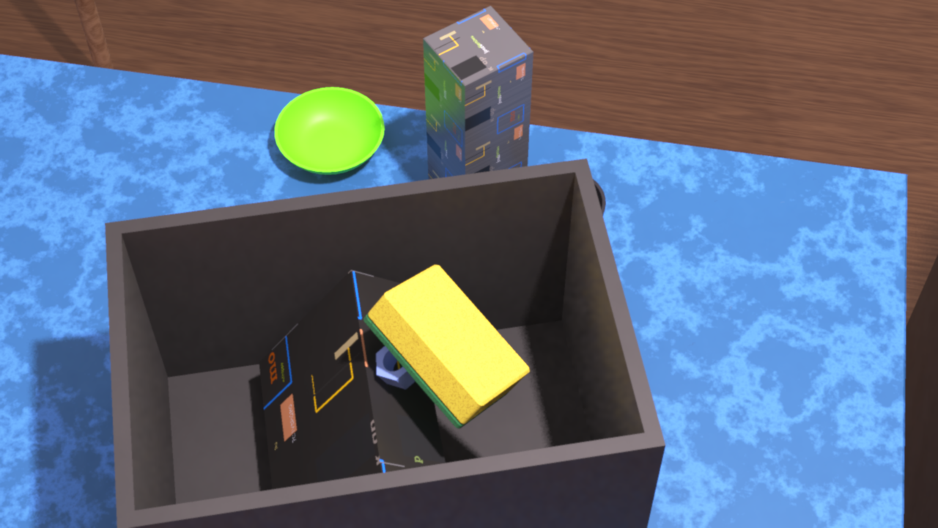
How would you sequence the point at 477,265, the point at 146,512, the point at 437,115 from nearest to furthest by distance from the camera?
the point at 146,512, the point at 477,265, the point at 437,115

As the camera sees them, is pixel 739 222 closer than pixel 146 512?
No

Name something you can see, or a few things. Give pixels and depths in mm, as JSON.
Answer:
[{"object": "box", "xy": [477, 97], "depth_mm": 1299}, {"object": "sponge", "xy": [446, 345], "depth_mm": 1120}]

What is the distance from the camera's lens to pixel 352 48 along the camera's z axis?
8.090 ft

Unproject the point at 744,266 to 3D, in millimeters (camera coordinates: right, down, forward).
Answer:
(257, 2, 1411)

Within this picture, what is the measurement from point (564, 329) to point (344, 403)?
266mm

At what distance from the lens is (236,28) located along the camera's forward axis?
8.173 feet

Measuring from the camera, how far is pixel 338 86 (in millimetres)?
2420

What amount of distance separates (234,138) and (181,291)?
301 mm

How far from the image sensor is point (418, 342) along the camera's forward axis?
111.5 centimetres

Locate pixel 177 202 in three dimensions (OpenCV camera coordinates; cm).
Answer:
(-28.0, -5.9, 145.4)

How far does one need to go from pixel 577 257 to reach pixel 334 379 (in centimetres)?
22.2

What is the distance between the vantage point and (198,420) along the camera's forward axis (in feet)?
4.316

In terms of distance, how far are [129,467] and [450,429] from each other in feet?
1.121

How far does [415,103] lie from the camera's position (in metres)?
2.400

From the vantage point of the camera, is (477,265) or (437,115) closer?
(477,265)

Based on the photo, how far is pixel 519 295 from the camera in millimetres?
1328

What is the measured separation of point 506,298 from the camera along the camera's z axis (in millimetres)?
1329
